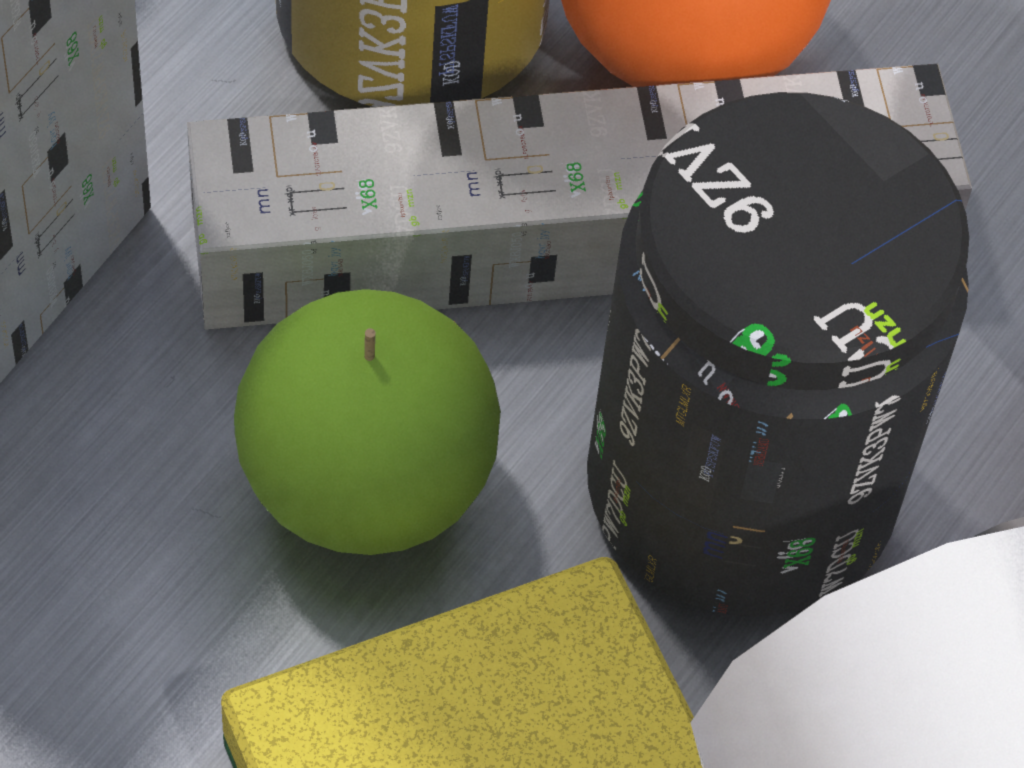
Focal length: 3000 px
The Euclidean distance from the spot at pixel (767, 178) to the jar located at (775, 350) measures 4.5 cm.
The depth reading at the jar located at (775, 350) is 64.5 cm.
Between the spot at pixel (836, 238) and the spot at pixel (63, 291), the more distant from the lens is the spot at pixel (63, 291).
